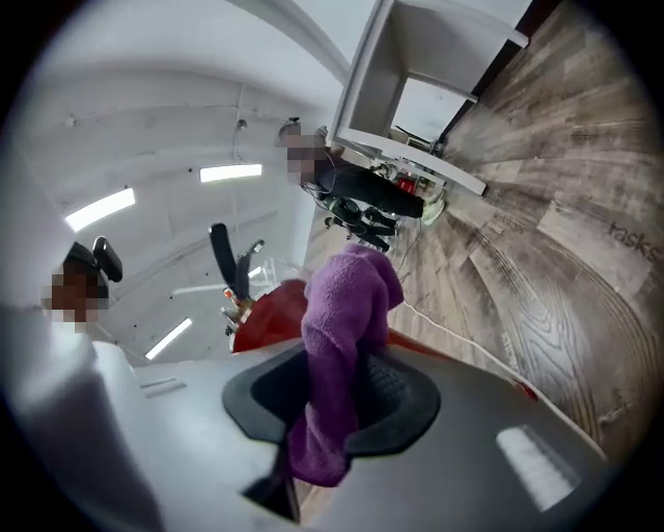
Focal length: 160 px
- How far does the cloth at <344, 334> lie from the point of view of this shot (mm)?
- 78 mm
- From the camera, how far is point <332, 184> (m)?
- 1.224 m
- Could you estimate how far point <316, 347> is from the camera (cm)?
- 7.9 cm
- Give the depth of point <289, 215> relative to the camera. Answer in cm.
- 443.4 cm
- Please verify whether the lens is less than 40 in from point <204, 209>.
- no
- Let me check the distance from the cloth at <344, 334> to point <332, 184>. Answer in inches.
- 52.4 in
